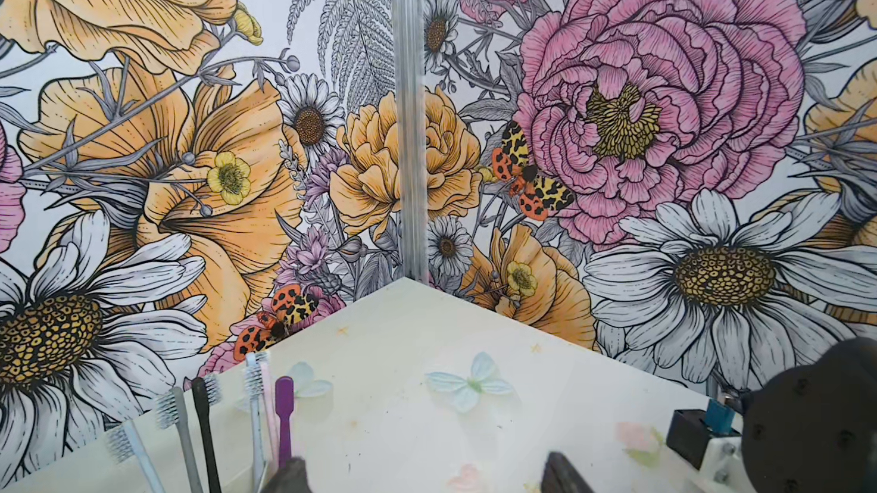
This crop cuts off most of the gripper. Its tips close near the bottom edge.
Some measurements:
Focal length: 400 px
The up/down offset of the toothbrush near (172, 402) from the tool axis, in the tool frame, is 10 cm down.
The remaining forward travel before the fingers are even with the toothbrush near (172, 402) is 12 cm.
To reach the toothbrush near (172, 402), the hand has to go left.
